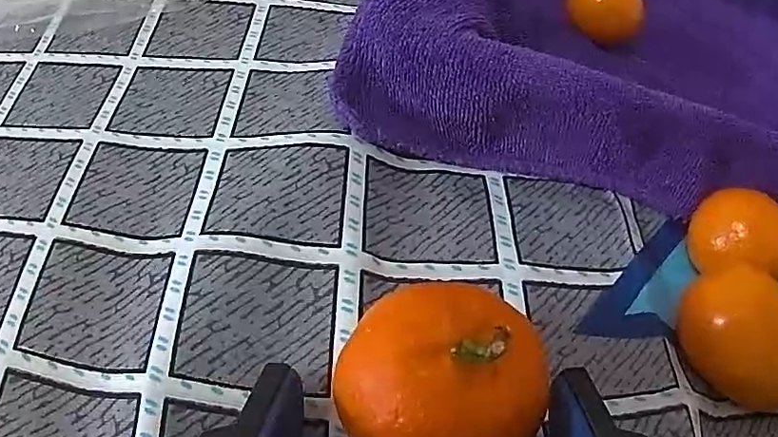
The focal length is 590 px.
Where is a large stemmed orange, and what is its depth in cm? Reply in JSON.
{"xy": [440, 386], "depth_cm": 9.2}
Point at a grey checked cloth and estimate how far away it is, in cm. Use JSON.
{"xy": [54, 237], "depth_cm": 13.5}
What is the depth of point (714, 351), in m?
0.128
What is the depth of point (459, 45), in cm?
15.2
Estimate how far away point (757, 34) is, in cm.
28.6
